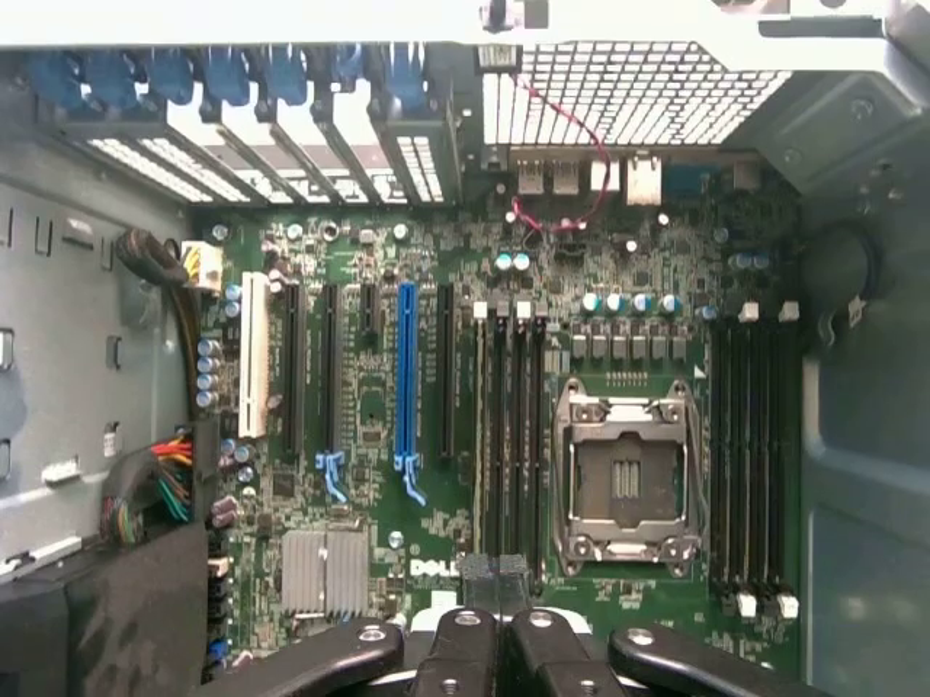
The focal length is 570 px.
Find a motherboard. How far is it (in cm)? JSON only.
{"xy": [451, 388], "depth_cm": 30.4}
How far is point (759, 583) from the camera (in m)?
0.292
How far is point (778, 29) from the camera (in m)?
0.172
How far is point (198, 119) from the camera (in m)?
0.208
